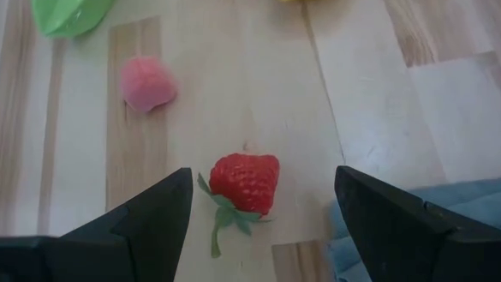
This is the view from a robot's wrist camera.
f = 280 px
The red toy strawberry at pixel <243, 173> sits 1.6 cm from the gripper's fingertips.
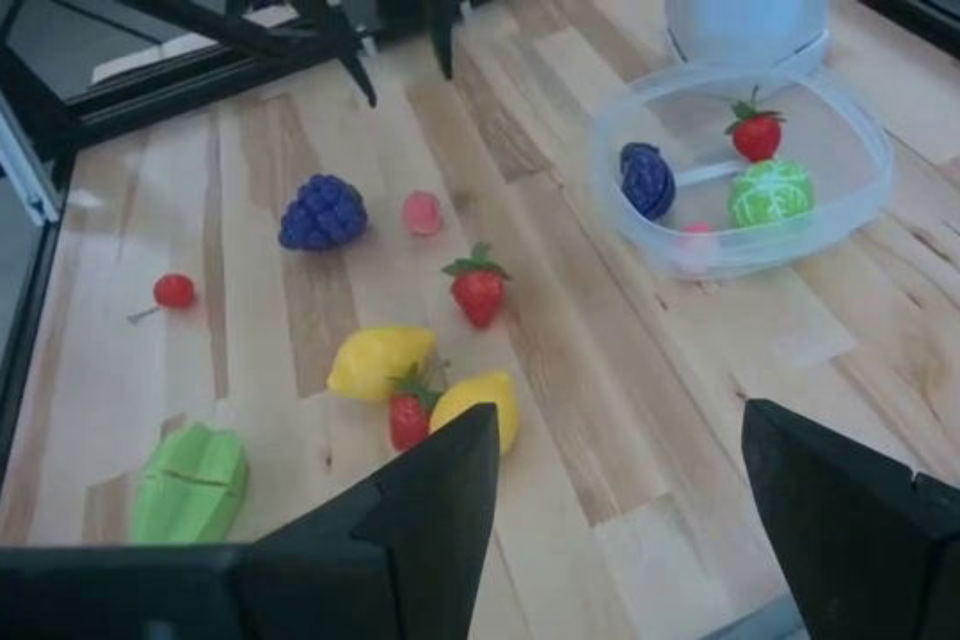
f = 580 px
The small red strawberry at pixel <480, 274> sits 25.6 cm from the gripper's fingertips.
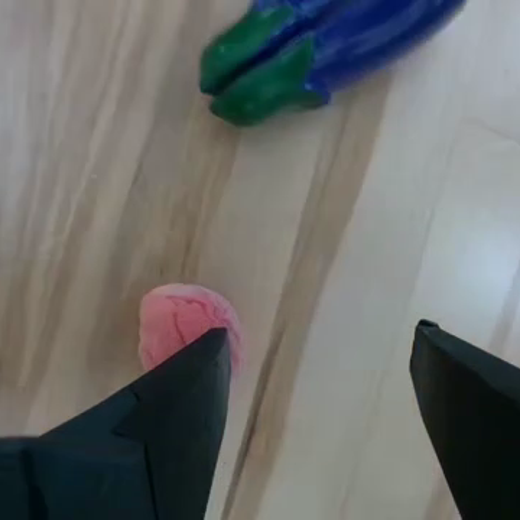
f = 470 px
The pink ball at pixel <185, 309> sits 3.4 cm from the gripper's fingertips.
